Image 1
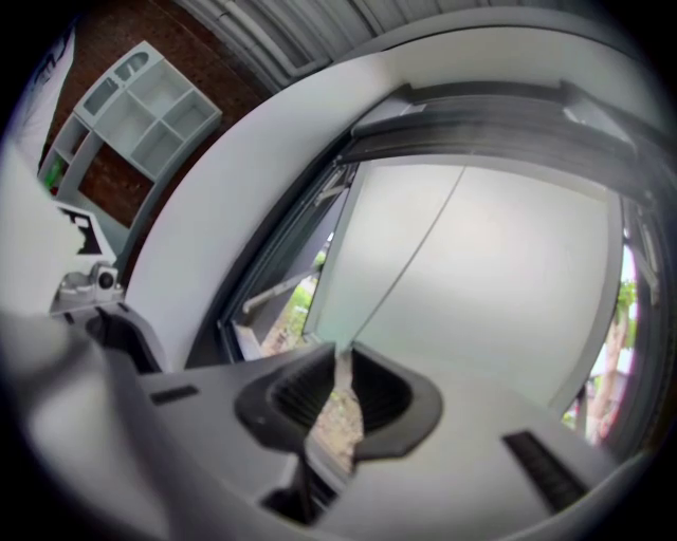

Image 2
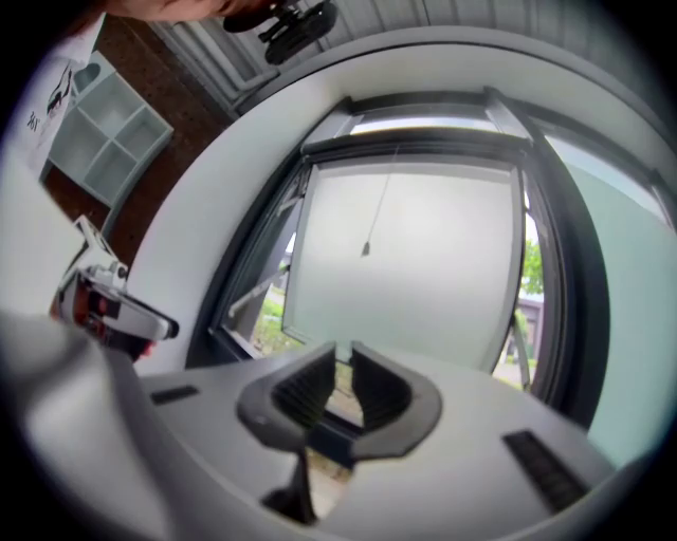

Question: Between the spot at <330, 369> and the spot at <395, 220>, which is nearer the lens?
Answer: Should be the spot at <330, 369>.

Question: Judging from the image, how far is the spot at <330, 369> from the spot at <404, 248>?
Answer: Straight line: 479 mm.

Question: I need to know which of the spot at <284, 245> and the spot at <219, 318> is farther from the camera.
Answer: It's the spot at <284, 245>.

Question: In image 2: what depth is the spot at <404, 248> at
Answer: 506 mm from the camera.

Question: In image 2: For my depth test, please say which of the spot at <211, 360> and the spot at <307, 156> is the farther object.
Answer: the spot at <307, 156>

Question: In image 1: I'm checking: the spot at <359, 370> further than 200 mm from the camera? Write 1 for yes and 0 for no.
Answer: 0

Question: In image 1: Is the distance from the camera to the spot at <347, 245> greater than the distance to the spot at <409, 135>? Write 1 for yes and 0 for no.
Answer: 1

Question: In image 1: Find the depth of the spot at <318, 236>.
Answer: Estimated at 587 mm.

